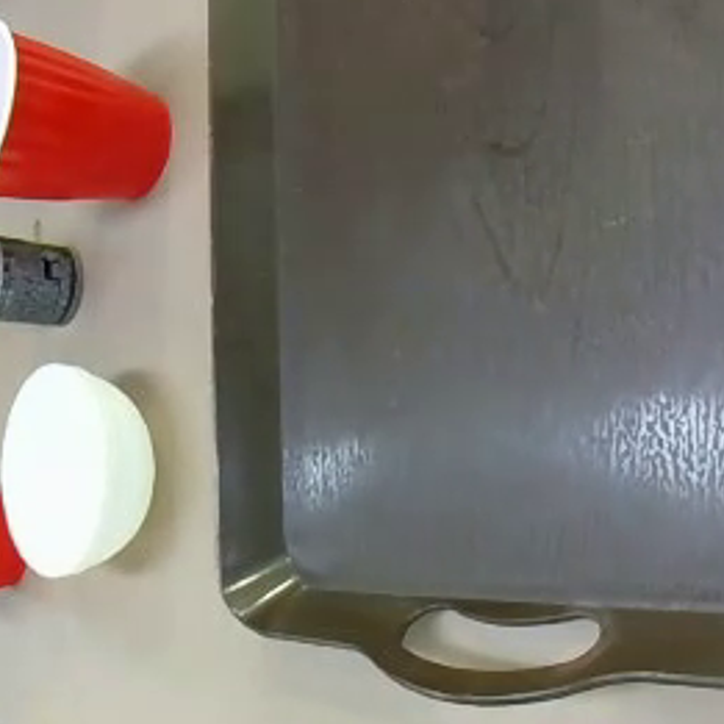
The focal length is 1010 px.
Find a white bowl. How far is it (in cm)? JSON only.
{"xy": [76, 461], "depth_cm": 52.1}
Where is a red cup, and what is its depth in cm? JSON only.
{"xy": [31, 123], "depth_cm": 45.9}
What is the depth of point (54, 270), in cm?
58.4
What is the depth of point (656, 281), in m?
0.314
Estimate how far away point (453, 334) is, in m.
0.379
